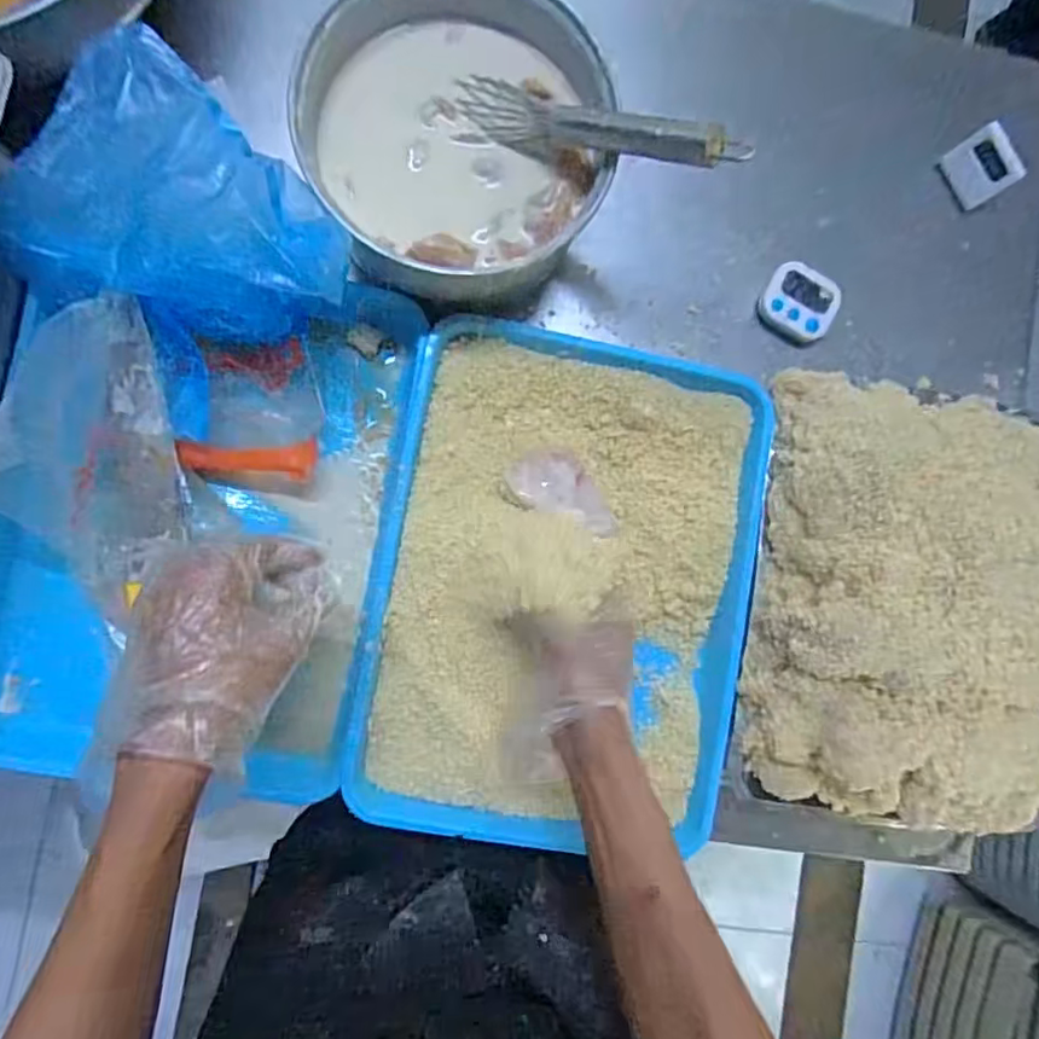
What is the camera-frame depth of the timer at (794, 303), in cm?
65.1
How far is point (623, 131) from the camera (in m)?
0.490
